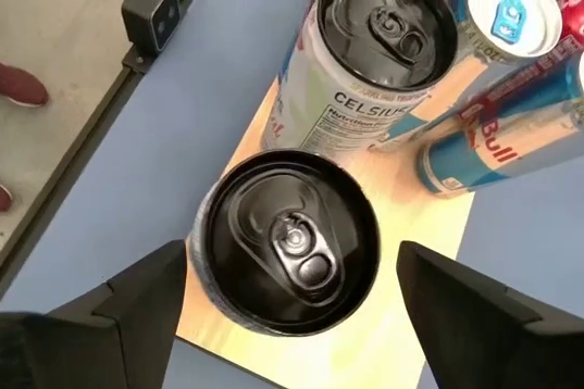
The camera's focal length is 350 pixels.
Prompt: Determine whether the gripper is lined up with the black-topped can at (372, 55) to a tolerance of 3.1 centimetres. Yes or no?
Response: No

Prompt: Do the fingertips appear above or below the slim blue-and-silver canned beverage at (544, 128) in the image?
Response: Below

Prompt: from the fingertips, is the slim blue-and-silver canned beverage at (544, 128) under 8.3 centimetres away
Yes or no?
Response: No

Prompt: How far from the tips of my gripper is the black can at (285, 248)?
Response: 0.006 metres

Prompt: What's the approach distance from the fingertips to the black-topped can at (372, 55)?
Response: 0.038 metres

